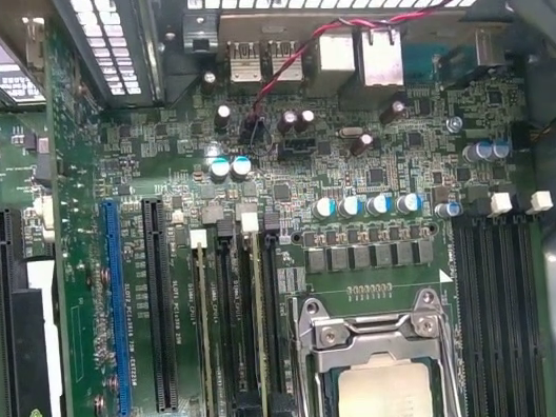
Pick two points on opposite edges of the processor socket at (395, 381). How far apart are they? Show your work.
Actual size: about 7.4 cm
Endpoints: (297, 389), (455, 377)
Size in pixels = sqrt((455 - 297)^2 + (389 - 377)^2) = 158 px
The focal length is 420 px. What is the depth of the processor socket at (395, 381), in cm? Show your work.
Depth = focal length * actual size / size in pixels = 420 * 7.4 / 158 = 19.7 cm
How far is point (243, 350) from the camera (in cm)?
18.4
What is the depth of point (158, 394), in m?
0.176
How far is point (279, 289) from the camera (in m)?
0.189
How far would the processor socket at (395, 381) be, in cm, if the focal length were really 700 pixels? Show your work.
Depth = focal length * actual size / size in pixels = 700 * 7.4 / 158 = 32.8 cm
